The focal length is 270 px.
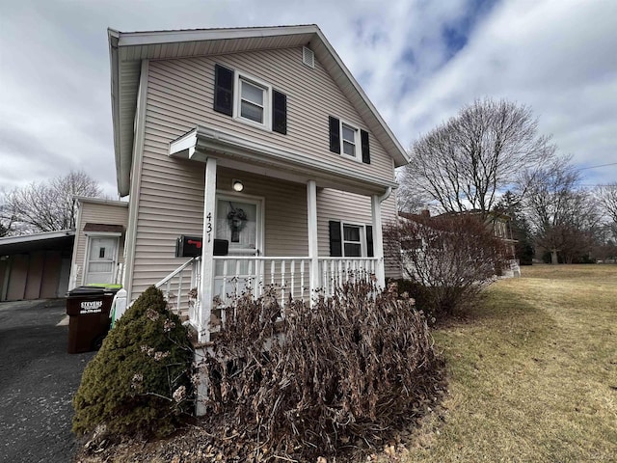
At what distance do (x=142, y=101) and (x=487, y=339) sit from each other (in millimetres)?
7406

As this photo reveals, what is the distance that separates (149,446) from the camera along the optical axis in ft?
7.77

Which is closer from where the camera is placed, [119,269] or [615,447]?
[615,447]

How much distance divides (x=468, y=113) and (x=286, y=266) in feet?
69.1

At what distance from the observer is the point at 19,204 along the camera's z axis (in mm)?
24078

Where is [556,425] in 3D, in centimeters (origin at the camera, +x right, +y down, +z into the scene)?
(242, 189, 262)

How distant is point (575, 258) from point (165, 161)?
3754 cm

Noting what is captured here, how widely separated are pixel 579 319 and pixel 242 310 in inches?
288

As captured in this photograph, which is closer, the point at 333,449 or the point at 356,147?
the point at 333,449

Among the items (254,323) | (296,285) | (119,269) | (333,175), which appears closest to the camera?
(254,323)

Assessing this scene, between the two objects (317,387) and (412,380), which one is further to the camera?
(412,380)

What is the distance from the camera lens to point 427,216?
671 centimetres

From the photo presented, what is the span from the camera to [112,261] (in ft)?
31.9

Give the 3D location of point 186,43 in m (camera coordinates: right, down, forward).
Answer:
(-2.29, -3.53, 5.06)

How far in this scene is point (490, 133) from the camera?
20.0 meters

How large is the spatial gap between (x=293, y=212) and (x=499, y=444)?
5.02 metres

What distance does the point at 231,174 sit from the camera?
17.6ft

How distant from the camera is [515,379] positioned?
11.4 feet

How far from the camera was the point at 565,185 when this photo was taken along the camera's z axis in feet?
80.9

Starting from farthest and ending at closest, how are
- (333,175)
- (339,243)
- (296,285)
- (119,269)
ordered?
(119,269), (339,243), (296,285), (333,175)

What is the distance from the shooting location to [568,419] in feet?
8.90

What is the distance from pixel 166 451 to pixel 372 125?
8.99m

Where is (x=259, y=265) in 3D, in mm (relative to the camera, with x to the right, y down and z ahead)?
(-696, 490, 3848)
